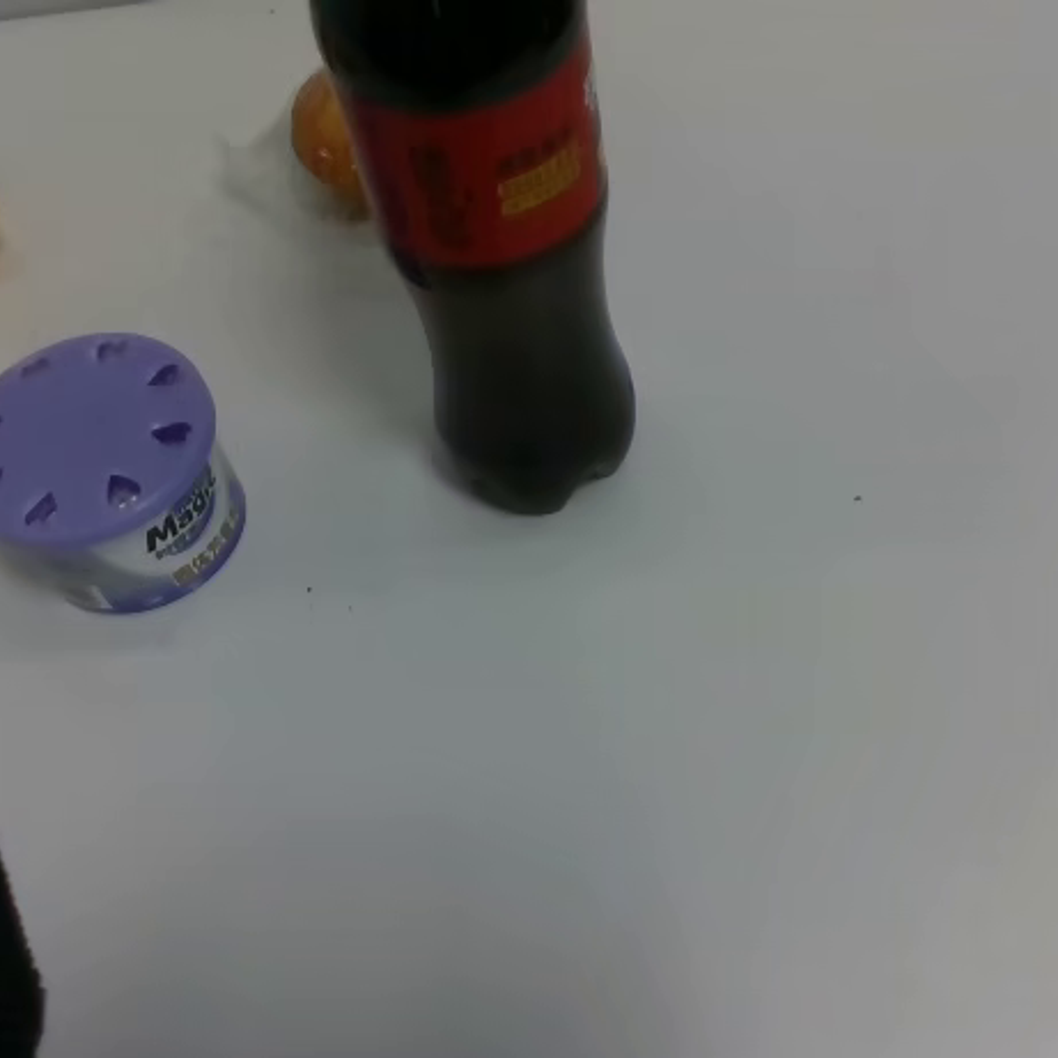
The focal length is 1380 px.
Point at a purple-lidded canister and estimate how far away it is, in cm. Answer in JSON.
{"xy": [90, 469], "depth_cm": 41.4}
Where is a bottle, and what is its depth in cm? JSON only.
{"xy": [469, 97], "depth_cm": 29.9}
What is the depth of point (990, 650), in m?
0.407
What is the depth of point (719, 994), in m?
0.356
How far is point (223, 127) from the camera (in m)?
0.586
